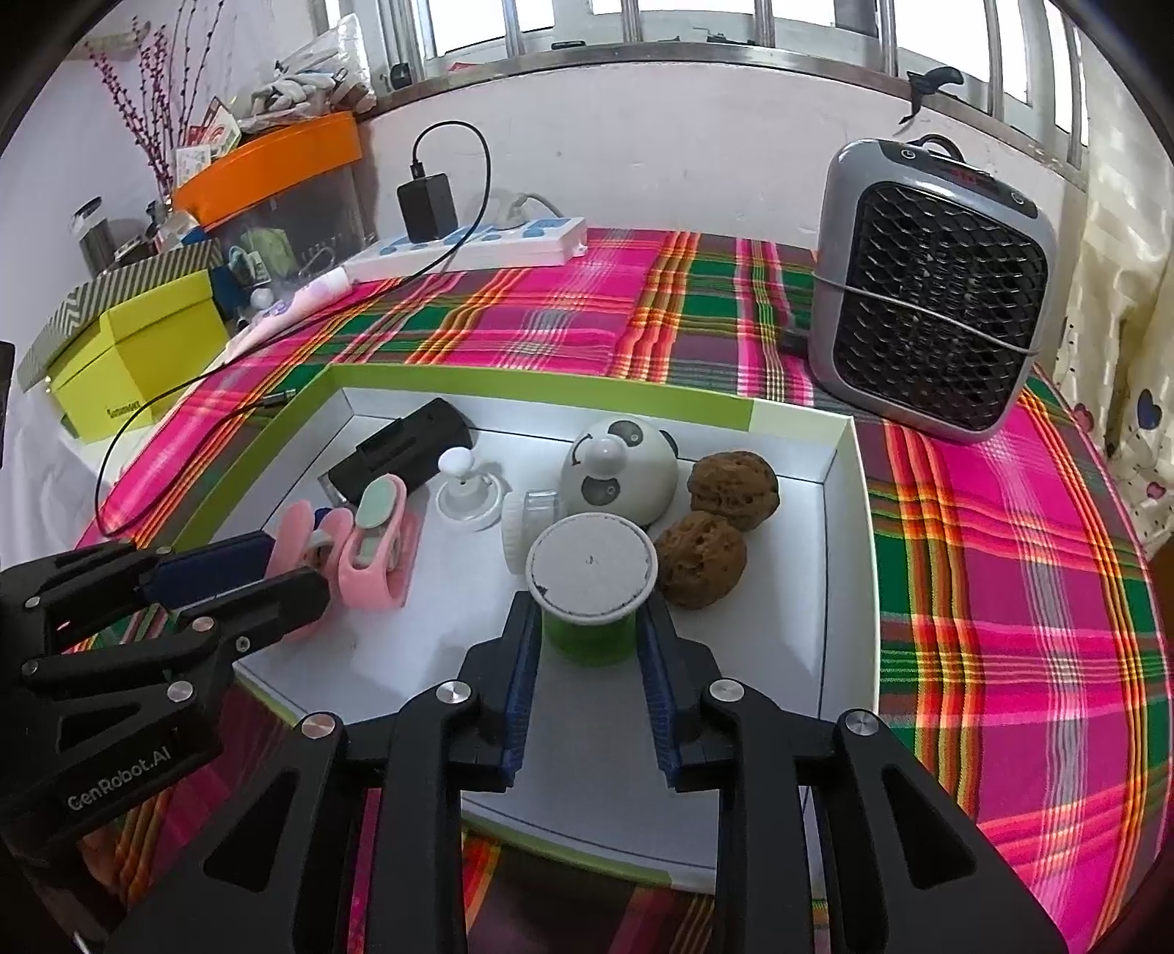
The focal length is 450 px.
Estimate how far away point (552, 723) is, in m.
0.116
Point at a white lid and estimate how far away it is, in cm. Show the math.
Location: (593, 564)
Endpoints: (525, 569), (657, 569)
Span in pixels = 657 - 525 = 132 px
Physical span ≈ 3.3 cm
Distance from the camera = focal length × physical span / span in pixels = 450 × 3.3 / 132 = 11.2 cm
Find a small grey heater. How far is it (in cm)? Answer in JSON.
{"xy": [935, 266], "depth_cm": 12.2}
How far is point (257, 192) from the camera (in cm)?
31.4
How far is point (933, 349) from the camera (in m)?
0.144
